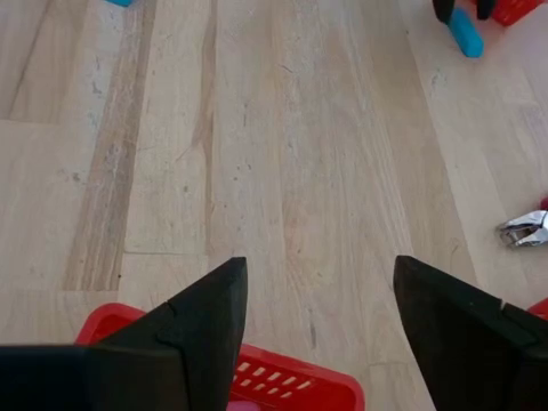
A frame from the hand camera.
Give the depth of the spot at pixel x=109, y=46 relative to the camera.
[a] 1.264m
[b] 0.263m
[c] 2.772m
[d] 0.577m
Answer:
b
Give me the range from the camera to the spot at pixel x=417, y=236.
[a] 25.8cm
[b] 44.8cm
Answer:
a
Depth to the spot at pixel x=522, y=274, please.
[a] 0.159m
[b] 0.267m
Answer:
b
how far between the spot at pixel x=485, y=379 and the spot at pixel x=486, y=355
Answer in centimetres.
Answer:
0.4cm
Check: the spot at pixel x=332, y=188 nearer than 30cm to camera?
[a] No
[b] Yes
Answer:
b
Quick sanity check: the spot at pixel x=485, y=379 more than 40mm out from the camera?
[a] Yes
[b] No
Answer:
a
